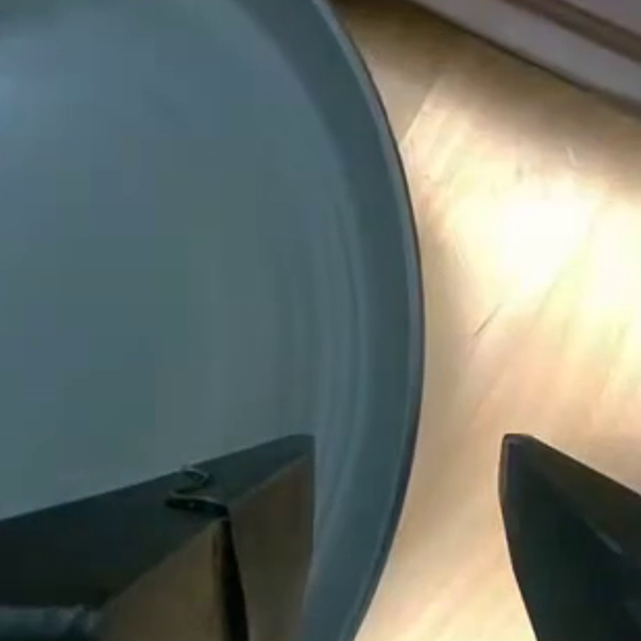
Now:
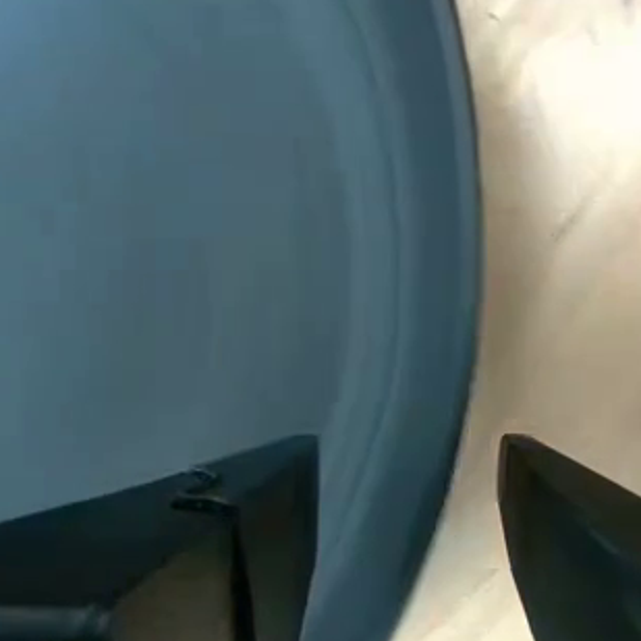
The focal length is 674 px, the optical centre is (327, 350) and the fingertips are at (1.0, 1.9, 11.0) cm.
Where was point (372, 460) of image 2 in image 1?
[338, 493]
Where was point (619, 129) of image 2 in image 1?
[515, 263]
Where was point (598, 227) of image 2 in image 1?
[503, 329]
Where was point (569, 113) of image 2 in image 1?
[481, 249]
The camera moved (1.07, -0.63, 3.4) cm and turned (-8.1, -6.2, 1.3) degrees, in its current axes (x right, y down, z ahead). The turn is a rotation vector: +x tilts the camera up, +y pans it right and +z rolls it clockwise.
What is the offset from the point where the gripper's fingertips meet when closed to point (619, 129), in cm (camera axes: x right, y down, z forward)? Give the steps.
In image 1: (515, 263)
Lens distortion: small
Without the rotation = (515, 263) rotated by (8.1, 6.2, -1.3) degrees = (600, 153)
Parallax in y = 153 - 129 = 24 px
Pixels from centre = 153 - 350 = -197 px
Depth = (focal length · move down - pixels from centre · move ahead) / parallax = (674 · (-0.63) - (-197) · 3.4) / 24 = (-424.62 - (-669.8)) / 24 = 245.18 / 24 = 10.2 cm
Right of the camera = (x - centre x) · depth / focal length = (619 - 327) · 10.2 / 674 = 4.4 cm
Down from the camera = (y - centre y) · depth / focal length = (129 - 350) · 10.2 / 674 = -3.3 cm
Offset = (right, down, depth) - fingertips = (4.4, -3.3, 10.2) - (1.0, 1.9, 11.0) = (3.4, -5.2, -0.8) cm
Between the fingers? no
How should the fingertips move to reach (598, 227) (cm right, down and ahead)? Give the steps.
In image 1: (503, 329)
Lens distortion: small, but the point shifts too little to triangulate reliably
Depth ≈ 11.0 cm
Right of the camera = (x - centre x) · depth / focal length = (598 - 327) · 11.0 / 674 = 4.4 cm
Down from the camera = (y - centre y) · depth / focal length = (227 - 350) · 11.0 / 674 = -2.0 cm
Offset = (right, down, depth) - fingertips = (4.4, -2.0, 11.0) - (1.0, 1.9, 11.0) = (3.4, -3.9, 0.0) cm
Between the fingers? no
